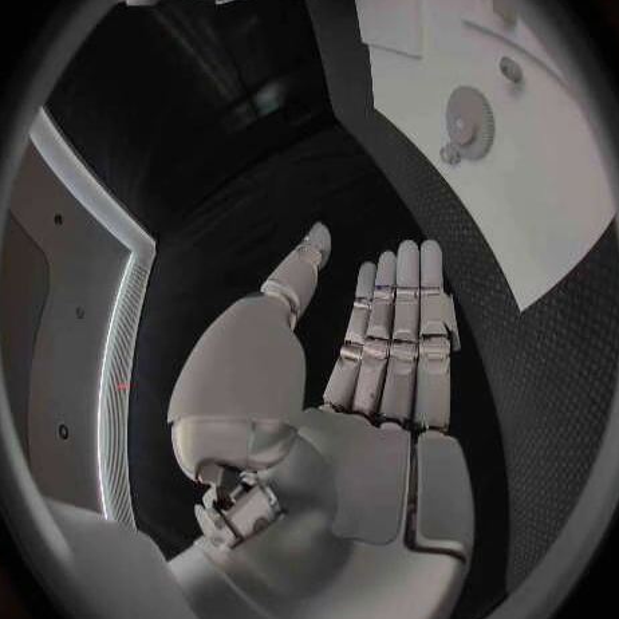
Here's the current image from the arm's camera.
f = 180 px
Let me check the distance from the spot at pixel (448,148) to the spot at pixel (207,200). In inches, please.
The distance is about 69.5 in.
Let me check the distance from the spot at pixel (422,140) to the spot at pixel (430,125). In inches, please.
The distance is about 1.1 in.
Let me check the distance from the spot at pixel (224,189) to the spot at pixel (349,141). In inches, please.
The distance is about 40.5 in.
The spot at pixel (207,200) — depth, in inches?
Looks like 54.8 in.
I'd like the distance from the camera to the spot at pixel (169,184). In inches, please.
Depth: 45.7 in.
